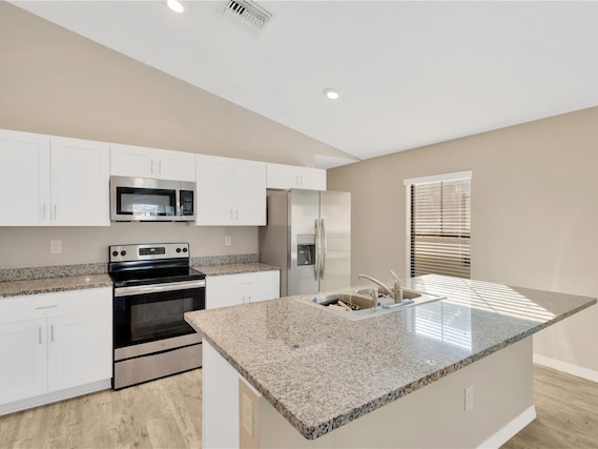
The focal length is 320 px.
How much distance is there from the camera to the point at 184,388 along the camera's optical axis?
8.71ft

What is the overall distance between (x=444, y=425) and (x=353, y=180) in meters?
3.95

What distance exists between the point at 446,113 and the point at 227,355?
3.10 meters

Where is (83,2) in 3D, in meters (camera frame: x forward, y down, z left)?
(2.55, -1.78, 1.73)

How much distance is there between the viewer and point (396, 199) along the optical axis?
4410mm

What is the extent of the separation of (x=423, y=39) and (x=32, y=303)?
338 centimetres

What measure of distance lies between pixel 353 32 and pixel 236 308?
2082 millimetres

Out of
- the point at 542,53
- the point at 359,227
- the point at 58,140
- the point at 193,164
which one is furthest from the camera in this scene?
the point at 359,227

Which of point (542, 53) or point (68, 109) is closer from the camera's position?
point (542, 53)

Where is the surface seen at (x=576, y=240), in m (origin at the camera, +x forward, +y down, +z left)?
(2.81, 0.14, -2.49)

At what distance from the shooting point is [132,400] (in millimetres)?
2494

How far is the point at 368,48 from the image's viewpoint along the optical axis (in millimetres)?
2441

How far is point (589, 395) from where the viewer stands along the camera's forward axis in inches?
98.7

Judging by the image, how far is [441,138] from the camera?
3.74 meters

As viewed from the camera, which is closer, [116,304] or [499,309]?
[499,309]

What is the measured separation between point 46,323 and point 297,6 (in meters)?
2.90

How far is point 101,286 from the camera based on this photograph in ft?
8.32

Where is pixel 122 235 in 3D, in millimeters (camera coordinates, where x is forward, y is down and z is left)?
(3160, 105, 1752)

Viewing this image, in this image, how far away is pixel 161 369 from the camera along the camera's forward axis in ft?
9.19

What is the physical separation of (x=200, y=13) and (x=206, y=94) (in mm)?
1239

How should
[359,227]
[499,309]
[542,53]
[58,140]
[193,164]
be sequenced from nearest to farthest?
1. [499,309]
2. [542,53]
3. [58,140]
4. [193,164]
5. [359,227]

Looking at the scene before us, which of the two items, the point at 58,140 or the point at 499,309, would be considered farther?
the point at 58,140

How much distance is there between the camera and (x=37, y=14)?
277 cm
